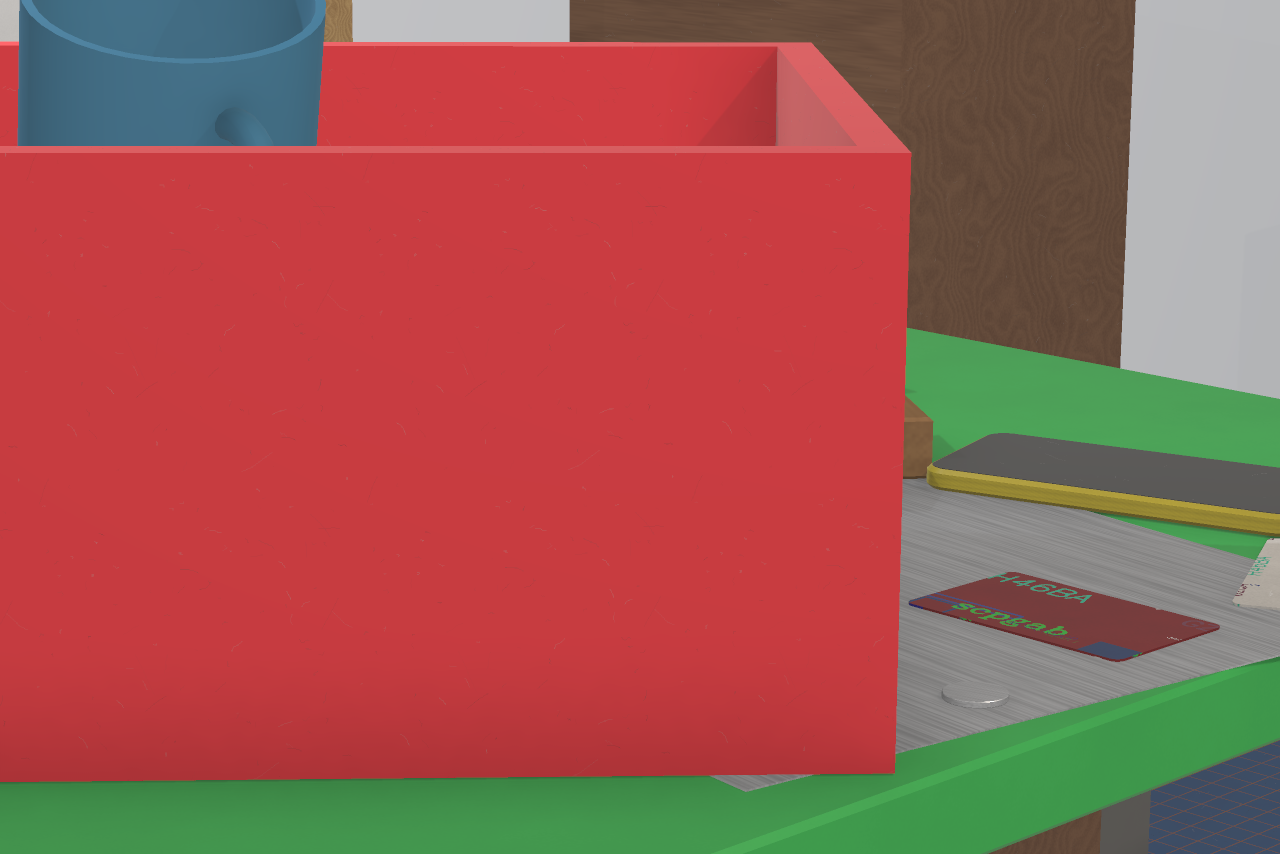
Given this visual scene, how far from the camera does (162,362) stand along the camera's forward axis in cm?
82.5

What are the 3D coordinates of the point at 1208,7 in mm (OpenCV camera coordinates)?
(798, -589, 4440)

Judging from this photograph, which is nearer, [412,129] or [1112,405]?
[412,129]

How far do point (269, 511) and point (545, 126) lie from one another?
0.268 metres

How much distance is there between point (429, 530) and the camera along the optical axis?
838mm

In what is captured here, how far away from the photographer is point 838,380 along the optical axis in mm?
834

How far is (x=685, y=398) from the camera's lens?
32.81 inches

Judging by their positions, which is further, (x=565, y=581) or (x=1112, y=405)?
(x=1112, y=405)

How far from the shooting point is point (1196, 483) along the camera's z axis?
3.749ft

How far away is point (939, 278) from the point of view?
100.65 inches

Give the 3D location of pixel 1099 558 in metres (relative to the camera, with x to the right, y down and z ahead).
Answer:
(0.156, 0.045, 1.074)

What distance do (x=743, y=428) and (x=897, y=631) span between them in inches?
2.77

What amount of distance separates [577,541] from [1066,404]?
0.506 metres

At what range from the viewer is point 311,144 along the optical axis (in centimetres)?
93.9

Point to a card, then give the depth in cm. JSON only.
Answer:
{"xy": [1065, 616], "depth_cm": 100.4}

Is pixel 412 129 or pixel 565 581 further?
pixel 412 129

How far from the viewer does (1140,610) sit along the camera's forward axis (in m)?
1.011

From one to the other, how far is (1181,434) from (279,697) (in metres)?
0.519
